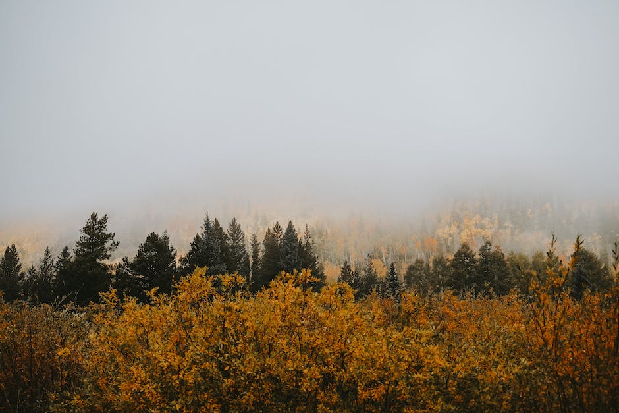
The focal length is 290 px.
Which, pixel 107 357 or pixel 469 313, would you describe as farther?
pixel 469 313

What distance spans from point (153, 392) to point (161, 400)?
395mm

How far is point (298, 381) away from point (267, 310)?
1346 mm

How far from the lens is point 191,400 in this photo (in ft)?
14.9

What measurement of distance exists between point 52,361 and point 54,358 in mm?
128

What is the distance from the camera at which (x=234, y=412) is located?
4418mm

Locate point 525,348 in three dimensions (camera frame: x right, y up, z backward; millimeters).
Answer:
(5011, -3295, -6715)

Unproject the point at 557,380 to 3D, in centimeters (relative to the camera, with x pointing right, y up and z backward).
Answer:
(378, -265, -442)

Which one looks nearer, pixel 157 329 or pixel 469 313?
pixel 157 329

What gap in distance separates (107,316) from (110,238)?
85.4ft

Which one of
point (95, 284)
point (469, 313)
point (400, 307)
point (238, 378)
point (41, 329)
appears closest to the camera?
point (238, 378)

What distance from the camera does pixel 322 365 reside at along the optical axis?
16.6 ft

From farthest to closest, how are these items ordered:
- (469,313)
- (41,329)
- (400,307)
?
1. (469,313)
2. (400,307)
3. (41,329)

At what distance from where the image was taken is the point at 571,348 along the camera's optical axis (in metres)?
4.82

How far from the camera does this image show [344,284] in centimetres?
630

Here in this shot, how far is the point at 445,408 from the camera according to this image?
454 centimetres

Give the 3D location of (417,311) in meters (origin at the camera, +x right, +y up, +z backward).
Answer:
(3.73, -3.65, -10.03)

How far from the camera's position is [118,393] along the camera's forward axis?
5.50 m

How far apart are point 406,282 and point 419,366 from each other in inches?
2540

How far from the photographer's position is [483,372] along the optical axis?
5461 mm

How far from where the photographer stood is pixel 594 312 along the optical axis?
19.1ft

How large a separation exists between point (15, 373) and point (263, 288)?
243 inches

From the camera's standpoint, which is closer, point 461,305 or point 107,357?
point 107,357
